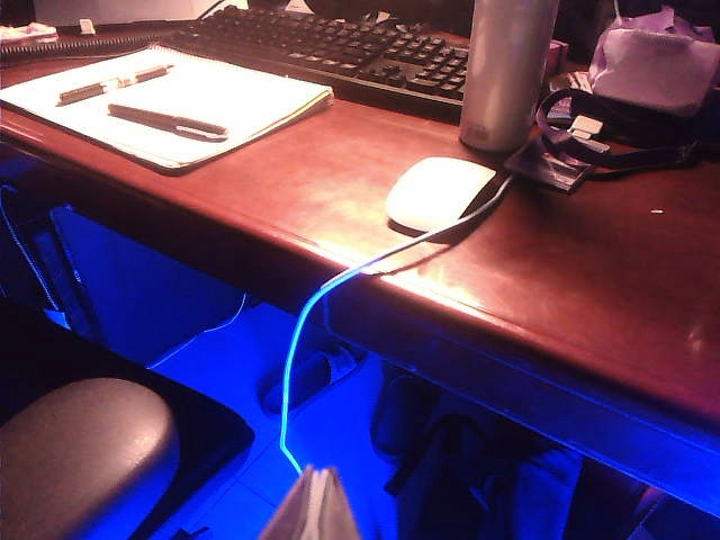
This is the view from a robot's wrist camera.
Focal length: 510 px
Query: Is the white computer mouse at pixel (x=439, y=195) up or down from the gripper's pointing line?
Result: down
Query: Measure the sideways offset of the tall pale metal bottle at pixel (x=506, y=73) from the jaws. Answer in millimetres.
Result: 120 mm right
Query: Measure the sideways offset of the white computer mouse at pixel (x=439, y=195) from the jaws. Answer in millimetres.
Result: 58 mm right
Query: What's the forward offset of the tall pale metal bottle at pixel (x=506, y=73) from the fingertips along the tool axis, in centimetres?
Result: 39.0 cm
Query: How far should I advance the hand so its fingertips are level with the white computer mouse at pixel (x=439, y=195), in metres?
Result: 0.294 m
